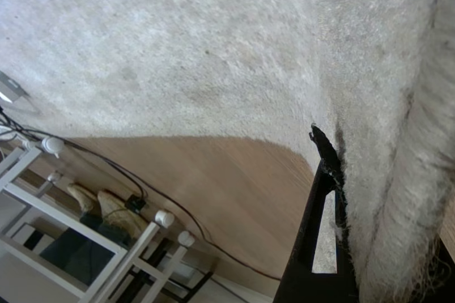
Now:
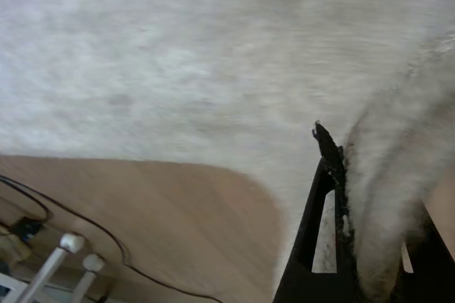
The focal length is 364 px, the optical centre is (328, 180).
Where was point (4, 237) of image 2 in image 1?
[125, 212]
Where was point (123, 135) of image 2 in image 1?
[146, 110]
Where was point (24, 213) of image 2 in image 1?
[131, 191]
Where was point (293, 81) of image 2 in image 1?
[232, 28]
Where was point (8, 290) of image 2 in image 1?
[113, 254]
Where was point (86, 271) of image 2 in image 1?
[180, 245]
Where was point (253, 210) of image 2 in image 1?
[268, 186]
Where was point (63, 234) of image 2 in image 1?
[158, 211]
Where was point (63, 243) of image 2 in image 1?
[157, 218]
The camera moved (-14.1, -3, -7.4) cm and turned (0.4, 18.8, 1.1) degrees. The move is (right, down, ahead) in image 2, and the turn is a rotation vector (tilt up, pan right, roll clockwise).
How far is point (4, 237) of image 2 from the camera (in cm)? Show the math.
Match in image 1: (125, 212)
Lens distortion: too large to triangulate
Depth by eye ≈ 109.1 cm
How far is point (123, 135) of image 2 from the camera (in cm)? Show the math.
Match in image 1: (146, 110)
Lens distortion: small
Corrected for the turn = (146, 110) rotated by (-0.4, -18.8, -1.1) degrees = (-42, 100)
Parallax in x = -42 - 123 = -165 px
Pixels from centre = -42 - 328 = -370 px
Depth = (focal length * move right - pixels from centre * move ahead) / parallax = (364 * (-14.1) - (-370) * (-7.4)) / (-165) = (-5132.4 - 2738) / (-165) = -7870.4 / (-165) = 47.7 cm
